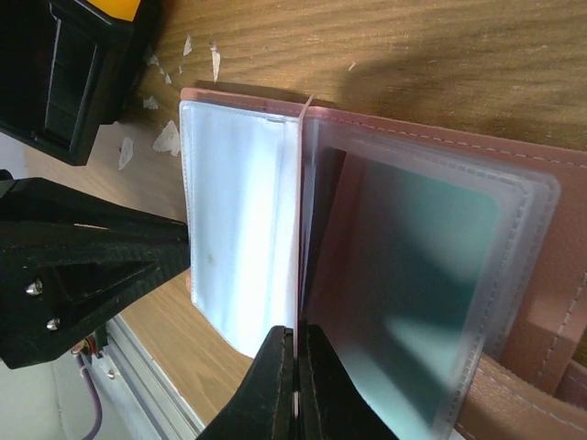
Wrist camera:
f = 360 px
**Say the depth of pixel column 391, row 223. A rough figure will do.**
Roughly 9cm from the viewpoint.

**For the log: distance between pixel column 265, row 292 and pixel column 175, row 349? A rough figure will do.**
Best guess: 14cm.

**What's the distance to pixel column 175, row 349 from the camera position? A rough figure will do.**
Somewhere near 24cm.

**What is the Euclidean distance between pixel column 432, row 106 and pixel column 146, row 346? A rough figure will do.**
Around 28cm.

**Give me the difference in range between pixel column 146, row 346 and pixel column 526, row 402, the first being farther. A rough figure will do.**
21cm farther.

